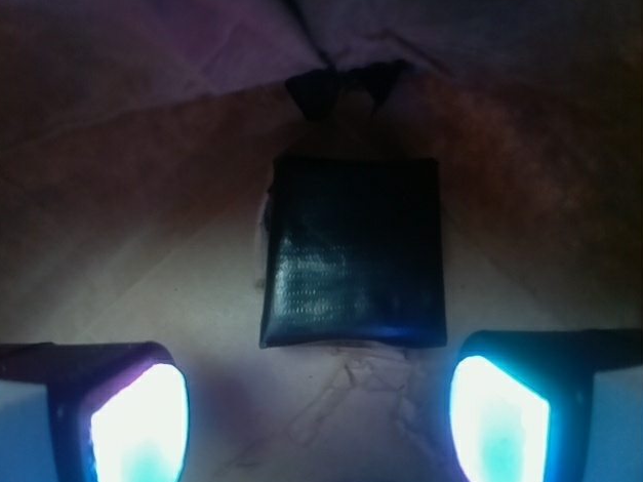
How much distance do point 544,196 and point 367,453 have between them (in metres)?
0.086

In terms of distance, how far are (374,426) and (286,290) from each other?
4.7 cm

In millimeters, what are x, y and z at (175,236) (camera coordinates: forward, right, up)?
(101, -44, 1)

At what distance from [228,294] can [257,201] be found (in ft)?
0.097

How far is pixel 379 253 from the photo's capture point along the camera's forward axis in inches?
3.06

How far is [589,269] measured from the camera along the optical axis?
9.3 centimetres

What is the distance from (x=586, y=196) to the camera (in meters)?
0.091

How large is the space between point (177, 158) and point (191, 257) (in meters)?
0.030

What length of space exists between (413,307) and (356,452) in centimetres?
4.6

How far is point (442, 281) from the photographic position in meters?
0.078

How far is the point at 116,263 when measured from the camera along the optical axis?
9.9 cm

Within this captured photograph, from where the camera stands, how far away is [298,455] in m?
0.089

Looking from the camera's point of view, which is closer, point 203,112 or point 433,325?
point 433,325

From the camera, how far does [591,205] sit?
9.1cm

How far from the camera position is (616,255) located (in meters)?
0.091

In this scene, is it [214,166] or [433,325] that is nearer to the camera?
[433,325]

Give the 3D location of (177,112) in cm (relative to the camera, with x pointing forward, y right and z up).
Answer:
(9.6, -4.2, 3.8)

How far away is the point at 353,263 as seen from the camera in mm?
77

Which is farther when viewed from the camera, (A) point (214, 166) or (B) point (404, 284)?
(A) point (214, 166)

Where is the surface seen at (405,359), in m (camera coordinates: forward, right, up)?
(0.093, 0.023, -0.033)
